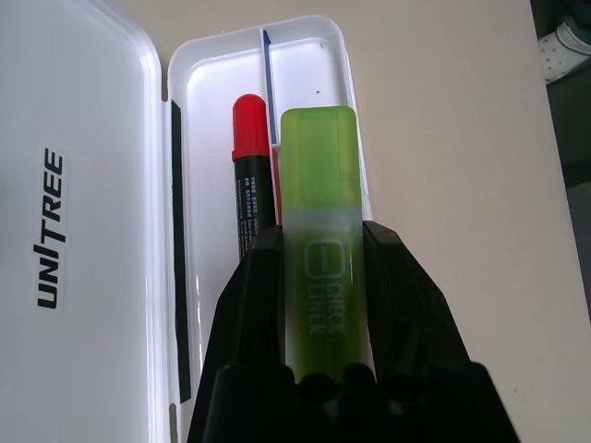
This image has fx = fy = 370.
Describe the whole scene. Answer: A black gripper holds a green, partly translucent item over an open white case on a pale tabletop. A black marker with a red cap lies in the case, and the lid on the left reads UNITREE. Some dark and white things are partly visible past the table's edge at the upper right.
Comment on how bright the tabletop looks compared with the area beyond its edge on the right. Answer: The tabletop is much brighter
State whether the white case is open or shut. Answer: Open
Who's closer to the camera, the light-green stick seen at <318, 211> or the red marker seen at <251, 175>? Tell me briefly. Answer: The light-green stick, it seems.
